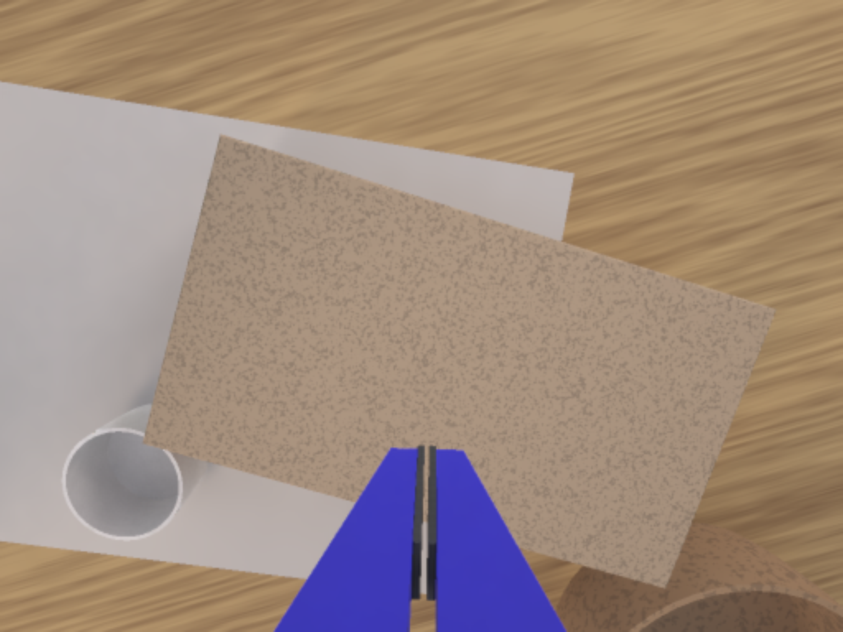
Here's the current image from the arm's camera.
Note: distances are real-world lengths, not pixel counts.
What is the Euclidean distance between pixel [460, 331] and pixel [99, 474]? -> About 0.199 m
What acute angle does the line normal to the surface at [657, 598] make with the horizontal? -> About 0°
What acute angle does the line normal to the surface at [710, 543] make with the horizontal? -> About 5°
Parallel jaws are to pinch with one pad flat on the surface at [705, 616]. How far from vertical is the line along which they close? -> About 0°
